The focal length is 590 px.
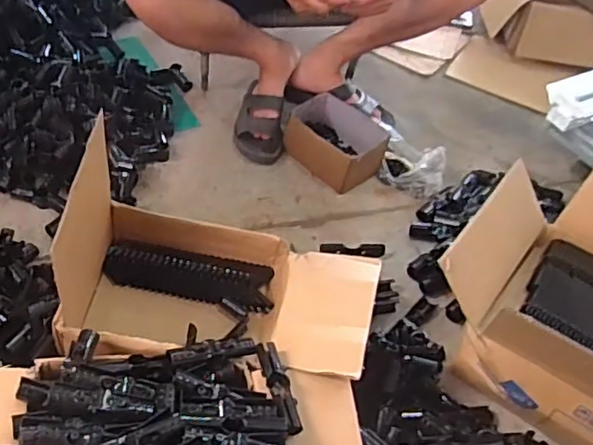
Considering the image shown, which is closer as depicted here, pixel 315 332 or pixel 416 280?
pixel 315 332

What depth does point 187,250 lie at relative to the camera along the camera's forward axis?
1.05 metres

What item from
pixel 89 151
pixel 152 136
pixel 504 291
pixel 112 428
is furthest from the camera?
pixel 152 136

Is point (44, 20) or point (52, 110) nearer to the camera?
point (52, 110)

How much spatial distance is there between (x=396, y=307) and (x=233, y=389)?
425 mm

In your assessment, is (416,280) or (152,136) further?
(152,136)

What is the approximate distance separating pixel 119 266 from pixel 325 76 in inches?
26.99

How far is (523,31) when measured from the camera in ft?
5.62

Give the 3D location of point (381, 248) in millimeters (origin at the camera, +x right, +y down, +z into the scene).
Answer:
(150, 53, 1155)

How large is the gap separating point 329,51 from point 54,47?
0.66 m

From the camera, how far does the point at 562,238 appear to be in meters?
1.15

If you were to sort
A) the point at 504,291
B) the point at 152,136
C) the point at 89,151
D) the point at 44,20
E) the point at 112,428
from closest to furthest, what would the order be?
the point at 112,428
the point at 89,151
the point at 504,291
the point at 152,136
the point at 44,20

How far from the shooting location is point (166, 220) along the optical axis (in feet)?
3.31

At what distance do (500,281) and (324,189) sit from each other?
0.41 meters

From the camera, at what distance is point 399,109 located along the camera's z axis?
5.176 feet

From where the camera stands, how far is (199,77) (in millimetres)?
1453

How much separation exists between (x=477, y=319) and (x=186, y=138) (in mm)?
716

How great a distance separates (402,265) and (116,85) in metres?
0.73

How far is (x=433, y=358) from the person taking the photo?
0.93m

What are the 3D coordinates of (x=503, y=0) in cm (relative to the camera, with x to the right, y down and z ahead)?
(52.5, -57.8, 173.7)

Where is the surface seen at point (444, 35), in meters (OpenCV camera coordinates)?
(0.381, -0.501, 1.751)

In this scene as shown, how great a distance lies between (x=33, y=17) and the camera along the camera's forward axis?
1376 mm

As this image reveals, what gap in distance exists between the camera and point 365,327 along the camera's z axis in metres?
0.87
